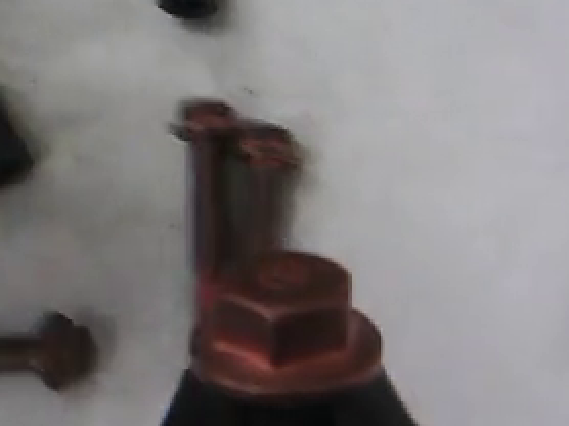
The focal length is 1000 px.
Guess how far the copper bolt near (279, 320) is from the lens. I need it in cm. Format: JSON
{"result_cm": 9.5}
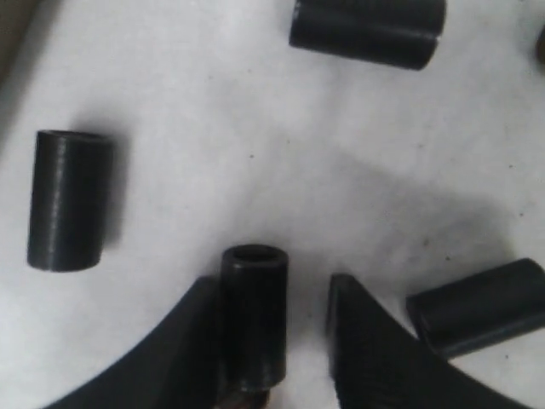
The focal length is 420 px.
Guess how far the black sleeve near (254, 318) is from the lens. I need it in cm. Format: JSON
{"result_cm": 10.4}
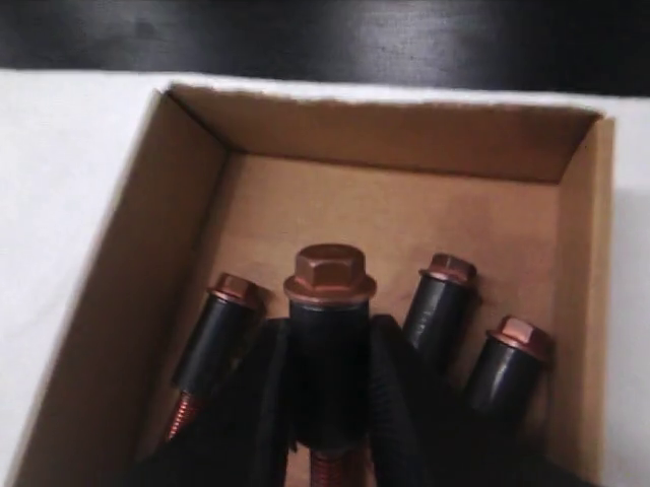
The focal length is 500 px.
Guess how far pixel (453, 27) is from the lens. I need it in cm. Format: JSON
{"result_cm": 23.8}
